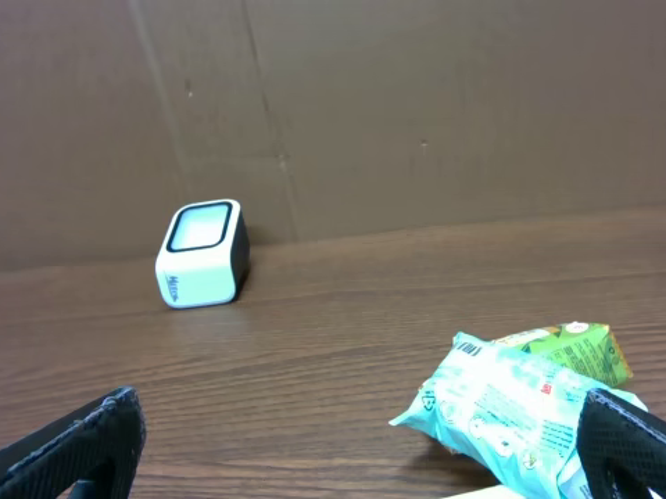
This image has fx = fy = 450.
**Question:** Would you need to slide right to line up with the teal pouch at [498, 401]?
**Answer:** yes

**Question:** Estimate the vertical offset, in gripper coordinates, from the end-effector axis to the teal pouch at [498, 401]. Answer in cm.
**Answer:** down 11.4 cm

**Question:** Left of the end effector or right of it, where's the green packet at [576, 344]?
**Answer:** right

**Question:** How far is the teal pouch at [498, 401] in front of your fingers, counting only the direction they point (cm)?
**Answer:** approx. 12.4 cm

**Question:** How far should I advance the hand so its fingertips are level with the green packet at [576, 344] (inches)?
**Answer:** approx. 6.7 in

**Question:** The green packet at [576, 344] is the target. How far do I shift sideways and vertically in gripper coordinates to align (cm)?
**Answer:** right 14.2 cm and down 10.9 cm

